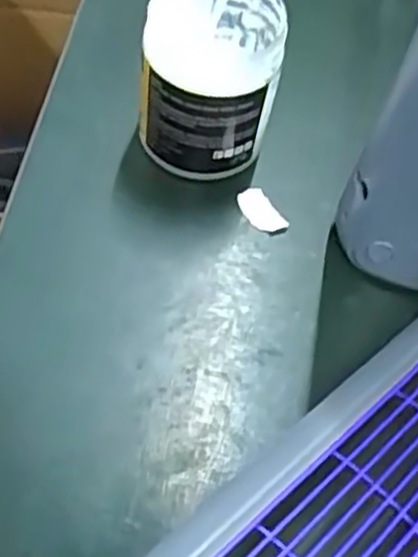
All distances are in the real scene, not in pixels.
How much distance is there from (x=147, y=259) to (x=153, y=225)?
0.025m

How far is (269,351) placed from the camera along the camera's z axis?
0.376m

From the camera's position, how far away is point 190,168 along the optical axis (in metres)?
0.430

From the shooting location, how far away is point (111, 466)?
32.5 cm

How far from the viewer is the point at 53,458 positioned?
32.2cm

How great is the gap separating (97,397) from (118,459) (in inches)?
1.33

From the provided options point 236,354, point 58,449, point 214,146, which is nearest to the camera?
point 58,449

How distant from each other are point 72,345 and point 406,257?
7.04 inches

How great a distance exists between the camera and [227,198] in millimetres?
432

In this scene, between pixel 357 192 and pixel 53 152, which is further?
pixel 53 152

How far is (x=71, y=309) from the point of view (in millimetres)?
372

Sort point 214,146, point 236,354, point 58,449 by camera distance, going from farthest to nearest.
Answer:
point 214,146 > point 236,354 > point 58,449

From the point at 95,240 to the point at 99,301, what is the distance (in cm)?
4.4

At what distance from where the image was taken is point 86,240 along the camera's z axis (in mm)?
405

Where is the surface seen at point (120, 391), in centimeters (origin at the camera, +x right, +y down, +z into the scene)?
(-4.4, 5.7, 34.7)

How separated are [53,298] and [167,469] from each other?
111mm

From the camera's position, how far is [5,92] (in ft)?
3.906

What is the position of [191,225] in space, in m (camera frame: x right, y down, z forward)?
(-0.011, -0.028, 0.421)

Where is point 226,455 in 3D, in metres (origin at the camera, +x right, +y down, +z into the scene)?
(0.009, 0.086, 0.337)

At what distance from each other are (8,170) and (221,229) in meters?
0.758

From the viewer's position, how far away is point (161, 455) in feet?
1.086

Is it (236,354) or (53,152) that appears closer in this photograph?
(236,354)

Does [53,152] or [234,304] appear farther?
[53,152]
